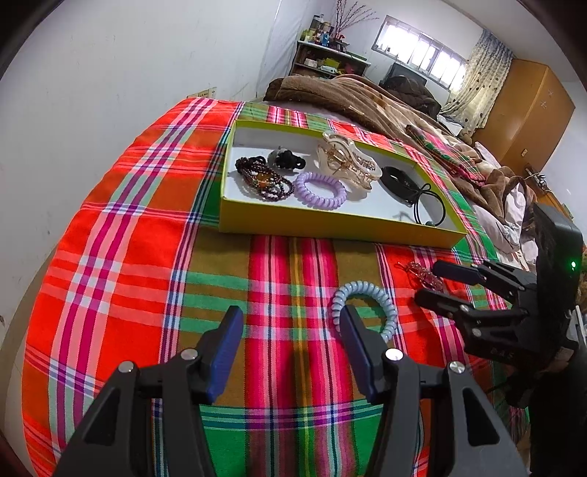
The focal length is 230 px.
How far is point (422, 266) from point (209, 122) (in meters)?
0.320

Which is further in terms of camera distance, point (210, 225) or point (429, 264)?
point (429, 264)

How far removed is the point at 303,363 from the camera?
0.414 ft

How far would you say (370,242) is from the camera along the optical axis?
19.7 centimetres

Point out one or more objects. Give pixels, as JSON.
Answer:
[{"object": "coil tie", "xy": [363, 304]}]

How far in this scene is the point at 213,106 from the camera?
0.298 m

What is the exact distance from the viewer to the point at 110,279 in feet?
0.388

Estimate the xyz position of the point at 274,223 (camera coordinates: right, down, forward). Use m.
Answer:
(-0.011, -0.021, 0.162)

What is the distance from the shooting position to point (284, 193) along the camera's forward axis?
0.658ft

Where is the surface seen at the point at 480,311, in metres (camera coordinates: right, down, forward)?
(0.148, 0.046, 0.125)

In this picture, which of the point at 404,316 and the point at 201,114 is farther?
the point at 201,114

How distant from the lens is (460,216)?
1.013 feet

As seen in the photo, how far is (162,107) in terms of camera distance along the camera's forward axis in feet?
2.331

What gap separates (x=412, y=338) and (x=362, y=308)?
0.053 m

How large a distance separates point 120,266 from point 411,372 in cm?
17.7

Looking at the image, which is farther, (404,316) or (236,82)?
(236,82)

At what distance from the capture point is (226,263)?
0.502 feet

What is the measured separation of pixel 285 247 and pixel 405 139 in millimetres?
648
